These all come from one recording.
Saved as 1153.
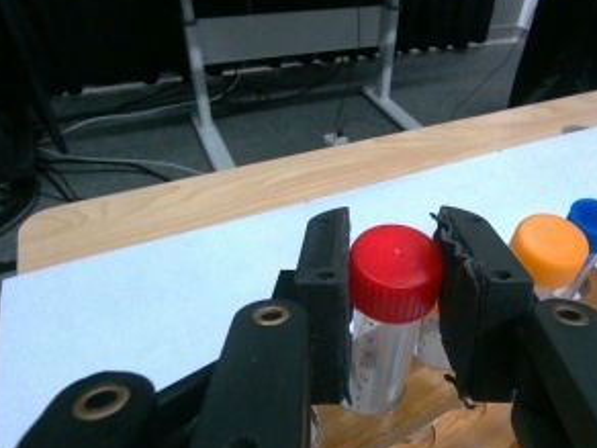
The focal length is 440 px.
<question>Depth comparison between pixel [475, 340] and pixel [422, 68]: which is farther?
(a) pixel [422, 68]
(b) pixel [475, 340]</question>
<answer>a</answer>
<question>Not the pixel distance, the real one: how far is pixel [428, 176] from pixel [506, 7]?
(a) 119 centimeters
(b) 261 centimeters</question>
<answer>b</answer>
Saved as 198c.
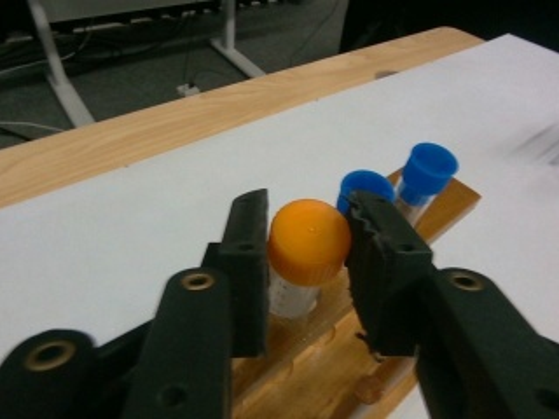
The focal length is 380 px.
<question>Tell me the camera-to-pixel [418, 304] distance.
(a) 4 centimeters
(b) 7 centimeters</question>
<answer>b</answer>
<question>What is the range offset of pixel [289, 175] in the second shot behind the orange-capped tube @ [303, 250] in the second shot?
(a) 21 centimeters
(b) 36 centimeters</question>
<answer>a</answer>
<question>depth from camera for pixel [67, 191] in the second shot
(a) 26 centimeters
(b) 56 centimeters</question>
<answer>a</answer>
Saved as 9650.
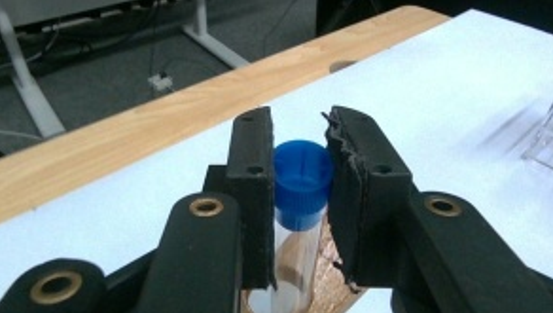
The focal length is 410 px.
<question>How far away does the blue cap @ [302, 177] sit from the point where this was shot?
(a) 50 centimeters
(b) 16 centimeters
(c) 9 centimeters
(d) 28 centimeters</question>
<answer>c</answer>
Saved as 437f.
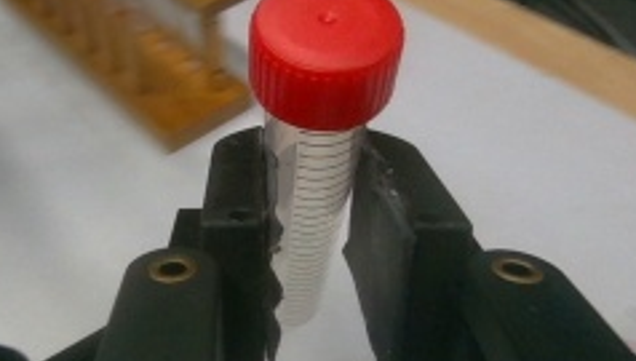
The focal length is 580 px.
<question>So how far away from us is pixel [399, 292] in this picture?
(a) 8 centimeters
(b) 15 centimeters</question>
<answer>a</answer>
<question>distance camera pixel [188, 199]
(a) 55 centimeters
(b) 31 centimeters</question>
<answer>b</answer>
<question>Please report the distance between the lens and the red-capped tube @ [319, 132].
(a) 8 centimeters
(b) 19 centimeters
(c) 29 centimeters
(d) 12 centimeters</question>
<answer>a</answer>
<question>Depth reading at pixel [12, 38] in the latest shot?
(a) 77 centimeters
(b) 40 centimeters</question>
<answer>b</answer>
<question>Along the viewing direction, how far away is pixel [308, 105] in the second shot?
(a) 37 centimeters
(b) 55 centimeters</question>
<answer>a</answer>
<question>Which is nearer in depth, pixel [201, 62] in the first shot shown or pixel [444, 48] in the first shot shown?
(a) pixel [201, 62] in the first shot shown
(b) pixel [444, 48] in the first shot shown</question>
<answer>a</answer>
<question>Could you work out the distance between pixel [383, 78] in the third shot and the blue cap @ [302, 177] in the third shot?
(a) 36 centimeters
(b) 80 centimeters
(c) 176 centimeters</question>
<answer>a</answer>
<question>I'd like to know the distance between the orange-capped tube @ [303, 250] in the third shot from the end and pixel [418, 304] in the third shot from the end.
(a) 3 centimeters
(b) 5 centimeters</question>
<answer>a</answer>
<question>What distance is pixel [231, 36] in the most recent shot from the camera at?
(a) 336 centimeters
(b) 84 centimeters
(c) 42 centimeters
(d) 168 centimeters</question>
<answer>c</answer>
